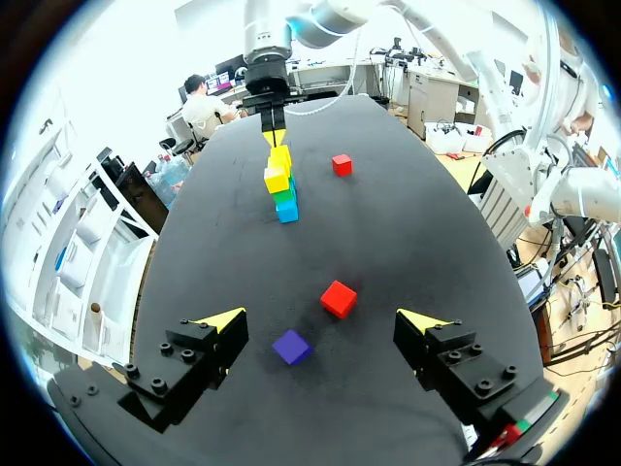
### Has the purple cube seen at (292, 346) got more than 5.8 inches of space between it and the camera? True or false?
true

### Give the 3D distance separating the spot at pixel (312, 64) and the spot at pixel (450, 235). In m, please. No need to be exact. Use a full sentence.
The distance of the spot at pixel (312, 64) from the spot at pixel (450, 235) is about 2.73 metres.

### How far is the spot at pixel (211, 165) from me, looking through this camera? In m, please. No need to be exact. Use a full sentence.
In this image, the depth of the spot at pixel (211, 165) is roughly 0.53 metres.

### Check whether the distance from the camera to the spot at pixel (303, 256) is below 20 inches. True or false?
true

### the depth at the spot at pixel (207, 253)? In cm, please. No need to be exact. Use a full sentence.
The spot at pixel (207, 253) has a depth from the camera of 33 centimetres.

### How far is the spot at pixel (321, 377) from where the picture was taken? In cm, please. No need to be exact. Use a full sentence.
In this image, the depth of the spot at pixel (321, 377) is roughly 20 centimetres.

